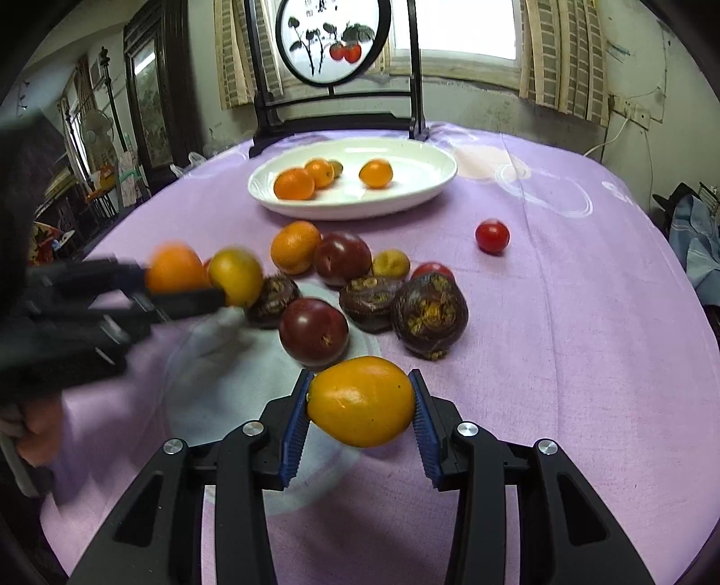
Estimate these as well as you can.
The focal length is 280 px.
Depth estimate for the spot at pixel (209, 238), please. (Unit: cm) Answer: Around 27.8 cm.
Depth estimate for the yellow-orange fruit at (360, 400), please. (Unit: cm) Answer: Around 9.1 cm.
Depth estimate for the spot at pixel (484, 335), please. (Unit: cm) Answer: Around 16.5 cm.
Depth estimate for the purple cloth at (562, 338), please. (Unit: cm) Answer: Around 15.3 cm.
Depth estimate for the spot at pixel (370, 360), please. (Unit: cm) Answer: Around 10.4 cm.
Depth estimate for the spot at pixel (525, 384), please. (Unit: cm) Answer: Around 13.7 cm.
